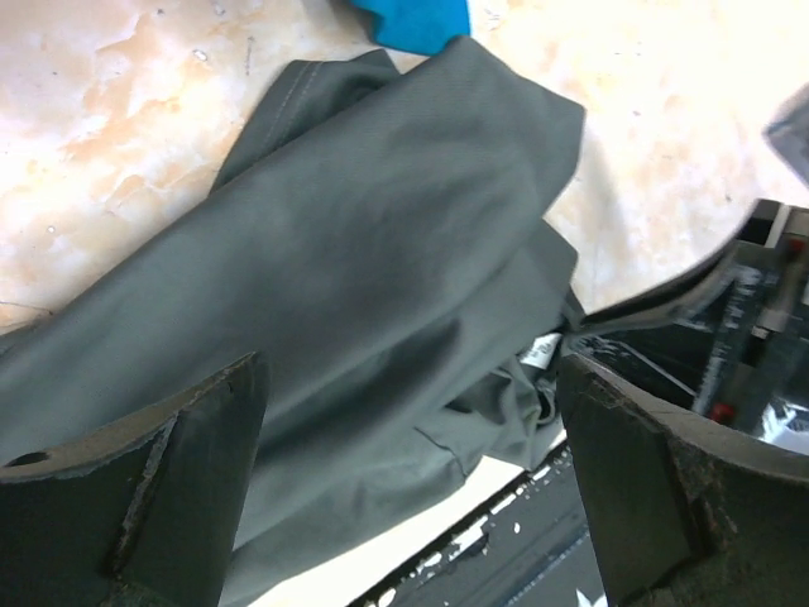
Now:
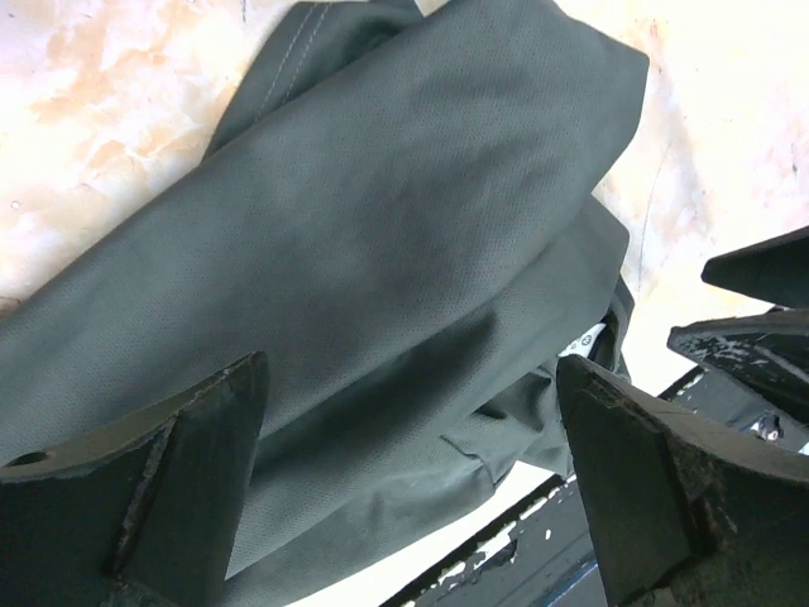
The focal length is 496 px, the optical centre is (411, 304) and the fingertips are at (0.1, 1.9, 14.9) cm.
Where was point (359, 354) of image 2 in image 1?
[345, 353]
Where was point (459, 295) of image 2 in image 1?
[430, 302]
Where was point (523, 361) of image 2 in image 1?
[486, 361]
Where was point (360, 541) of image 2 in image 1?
[346, 526]
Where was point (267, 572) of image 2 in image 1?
[263, 551]
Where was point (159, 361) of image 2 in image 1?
[172, 361]
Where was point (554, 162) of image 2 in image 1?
[506, 194]
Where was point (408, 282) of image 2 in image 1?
[387, 292]
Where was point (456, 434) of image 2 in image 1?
[429, 426]
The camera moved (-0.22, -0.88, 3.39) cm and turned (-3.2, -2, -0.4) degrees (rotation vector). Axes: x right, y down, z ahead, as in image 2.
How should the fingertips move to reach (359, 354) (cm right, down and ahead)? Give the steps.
Same point in image 1: (345, 353)
Lens distortion: small
With the camera's turn undone = (345, 353) rotated by (3.2, 2, 0.4) degrees = (363, 325)
Disparity in y = 325 − 354 = -29 px
Pixels from centre = 325 − 304 = 21 px
Depth = (focal length × move down − pixels from centre × move ahead) / disparity = (496 × (-0.88) − 21 × 3.39) / (-29) = (-436.48 − 71.19) / (-29) = -507.67 / (-29) = 17.5 cm
Right of the camera = (x − centre x) × depth / focal length = (359 − 411) × 17.5 / 496 = -1.8 cm
Down from the camera = (y − centre y) × depth / focal length = (354 − 304) × 17.5 / 496 = 1.8 cm
From the fingertips = (right, down, depth) − fingertips = (-1.8, 1.8, 17.5) − (0.1, 1.9, 14.9) = (-1.9, -0.1, 2.6) cm
If I closed now, would that point be between the fingertips? no
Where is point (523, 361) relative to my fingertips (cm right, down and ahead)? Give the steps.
Same point in image 1: (486, 361)
Lens distortion: small
With the camera's turn undone = (486, 361) rotated by (3.2, 2, 0.4) degrees = (503, 334)
Disparity in y = 334 − 361 = -27 px
Pixels from centre = 334 − 304 = 30 px
Depth = (focal length × move down − pixels from centre × move ahead) / disparity = (496 × (-0.88) − 30 × 3.39) / (-27) = (-436.48 − 101.7) / (-27) = -538.18 / (-27) = 19.9 cm
Right of the camera = (x − centre x) × depth / focal length = (523 − 411) × 19.9 / 496 = 4.5 cm
Down from the camera = (y − centre y) × depth / focal length = (361 − 304) × 19.9 / 496 = 2.3 cm
From the fingertips = (right, down, depth) − fingertips = (4.5, 2.3, 19.9) − (0.1, 1.9, 14.9) = (4.4, 0.4, 5.0) cm
If I closed now, would that point be between the fingertips? no
